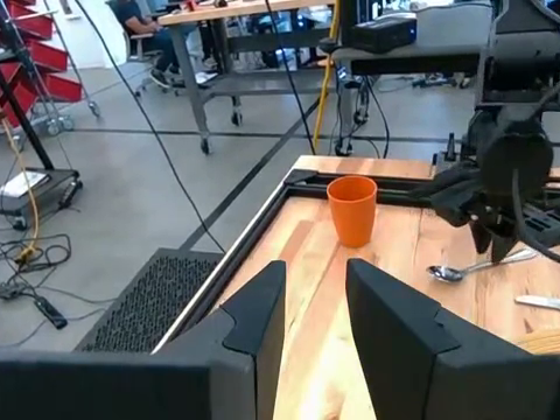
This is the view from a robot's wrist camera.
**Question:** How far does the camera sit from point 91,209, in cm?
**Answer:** About 264.7cm

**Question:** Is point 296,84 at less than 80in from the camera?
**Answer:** Nope

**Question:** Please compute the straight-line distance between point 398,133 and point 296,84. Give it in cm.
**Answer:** About 95.3cm

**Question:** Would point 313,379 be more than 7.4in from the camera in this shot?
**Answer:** Yep

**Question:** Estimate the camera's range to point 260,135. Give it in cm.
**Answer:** About 331.6cm

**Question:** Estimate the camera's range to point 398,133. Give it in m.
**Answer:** About 3.014m

